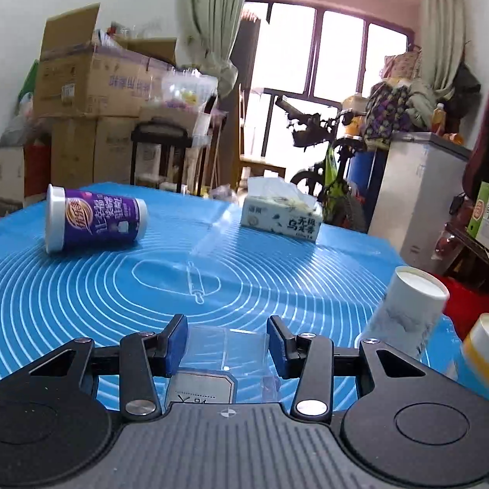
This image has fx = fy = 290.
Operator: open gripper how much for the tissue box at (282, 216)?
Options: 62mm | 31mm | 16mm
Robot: 62mm
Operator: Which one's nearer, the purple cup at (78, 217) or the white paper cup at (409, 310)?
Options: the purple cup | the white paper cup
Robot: the white paper cup
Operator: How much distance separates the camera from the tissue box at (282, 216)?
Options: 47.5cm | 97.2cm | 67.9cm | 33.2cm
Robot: 47.5cm
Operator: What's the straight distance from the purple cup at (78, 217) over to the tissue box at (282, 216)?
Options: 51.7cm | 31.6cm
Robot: 31.6cm
